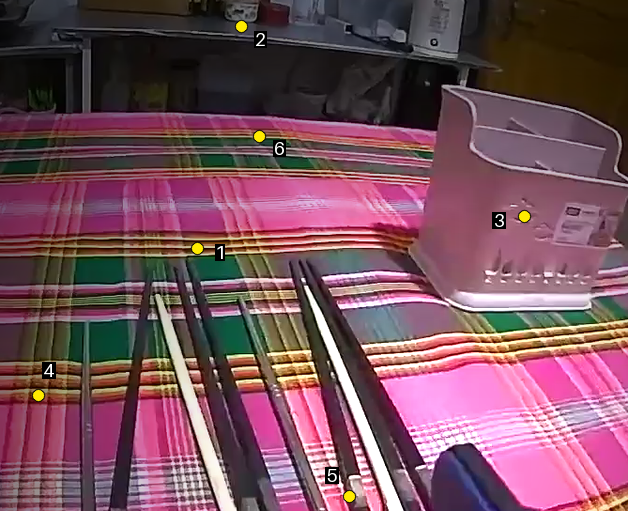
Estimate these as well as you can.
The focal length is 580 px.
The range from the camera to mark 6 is 0.684 metres.
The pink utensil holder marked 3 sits 0.389 metres from the camera.
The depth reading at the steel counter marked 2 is 1.468 metres.
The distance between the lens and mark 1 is 0.423 metres.
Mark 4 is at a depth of 0.266 metres.
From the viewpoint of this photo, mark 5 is 0.249 metres away.
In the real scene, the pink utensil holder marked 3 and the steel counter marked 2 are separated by 1.274 metres, point to point.
